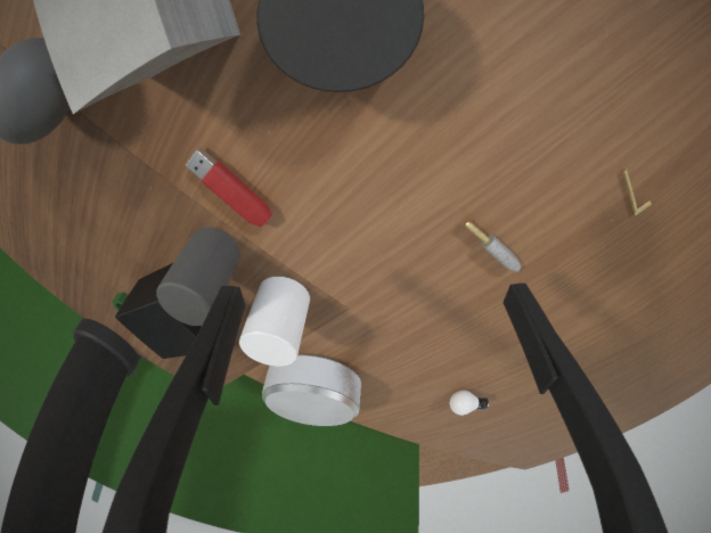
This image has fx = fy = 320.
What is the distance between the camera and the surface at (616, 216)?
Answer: 0.146 m.
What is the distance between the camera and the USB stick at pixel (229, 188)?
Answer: 0.148 m.
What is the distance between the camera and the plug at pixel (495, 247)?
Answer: 0.160 m.
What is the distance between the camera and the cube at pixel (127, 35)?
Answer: 0.062 m.
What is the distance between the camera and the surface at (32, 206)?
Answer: 0.172 m.
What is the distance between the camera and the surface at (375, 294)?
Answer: 0.203 m.
